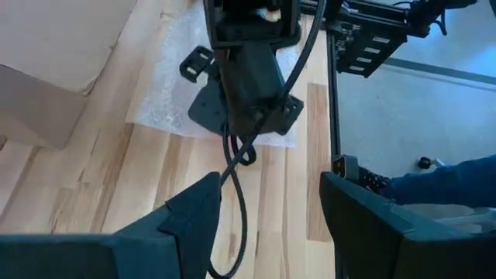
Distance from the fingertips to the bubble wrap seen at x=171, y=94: 443 millimeters.
